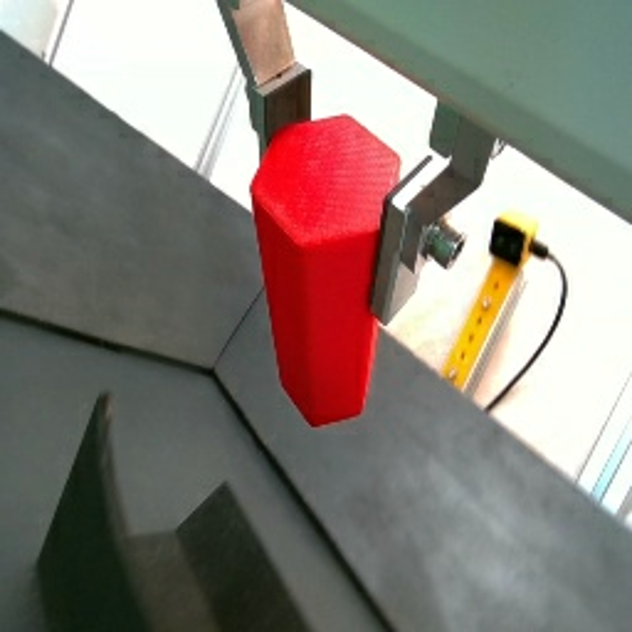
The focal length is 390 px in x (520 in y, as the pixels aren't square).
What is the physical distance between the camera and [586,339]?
0.453m

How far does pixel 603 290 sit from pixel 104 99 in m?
0.985

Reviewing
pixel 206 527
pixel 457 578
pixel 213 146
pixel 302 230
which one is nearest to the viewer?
pixel 302 230

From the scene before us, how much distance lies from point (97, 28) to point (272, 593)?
964 mm

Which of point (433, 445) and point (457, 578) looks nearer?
point (457, 578)

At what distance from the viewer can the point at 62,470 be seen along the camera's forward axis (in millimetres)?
244

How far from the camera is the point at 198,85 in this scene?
39.70 inches

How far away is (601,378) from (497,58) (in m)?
0.488

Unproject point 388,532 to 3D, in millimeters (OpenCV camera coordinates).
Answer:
(71, 142, 342)

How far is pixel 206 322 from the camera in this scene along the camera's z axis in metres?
0.492

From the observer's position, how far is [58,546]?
181mm

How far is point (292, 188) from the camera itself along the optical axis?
0.405 ft

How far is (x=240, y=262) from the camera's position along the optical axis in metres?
0.559

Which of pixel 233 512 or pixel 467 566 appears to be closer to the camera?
pixel 233 512

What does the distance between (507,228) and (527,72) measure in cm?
44.9

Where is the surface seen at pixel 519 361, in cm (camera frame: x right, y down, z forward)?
(27.2, 4.2, 49.6)

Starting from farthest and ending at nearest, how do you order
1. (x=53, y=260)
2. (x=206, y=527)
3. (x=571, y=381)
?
(x=571, y=381), (x=53, y=260), (x=206, y=527)

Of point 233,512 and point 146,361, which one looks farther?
point 146,361

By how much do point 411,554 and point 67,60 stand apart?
0.957 metres

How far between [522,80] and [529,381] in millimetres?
490

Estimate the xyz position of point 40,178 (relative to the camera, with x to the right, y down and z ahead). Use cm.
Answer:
(-25.8, -10.1, 36.8)

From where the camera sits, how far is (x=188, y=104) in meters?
1.005

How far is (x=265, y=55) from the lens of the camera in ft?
0.414
